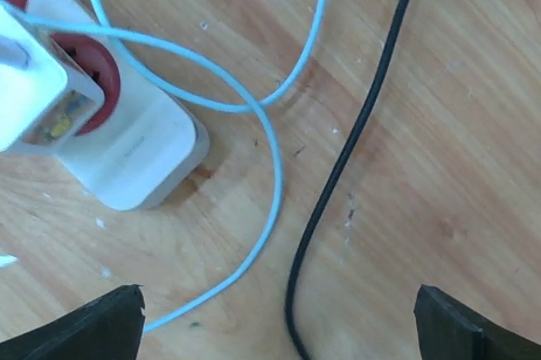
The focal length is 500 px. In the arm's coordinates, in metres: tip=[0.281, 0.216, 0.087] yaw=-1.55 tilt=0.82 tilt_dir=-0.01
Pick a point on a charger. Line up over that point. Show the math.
Charger: at (5, 80)
Going straight down, the gripper lands at: (278, 269)
Offset right in the picture ≈ -0.078 m
Offset up in the picture ≈ 0.063 m
Picture right, in the arm's axes = (cos(yaw), sin(yaw)) = (cos(-1.55), sin(-1.55)) = (0.021, -1.000)
Picture up, in the arm's axes = (-sin(yaw), cos(yaw)) = (1.000, 0.021)
Move = offset right · picture right + offset up · picture up = -0.078 · (0.021, -1.000) + 0.063 · (1.000, 0.021) = (0.061, 0.079) m
New position = tip + move = (0.281, 0.216) + (0.061, 0.079) = (0.342, 0.295) m
Length of the move = √(0.061² + 0.079²) = 0.100 m
Lined up before the move (within 0.02 m)? 0.100 ≥ 0.02, so no
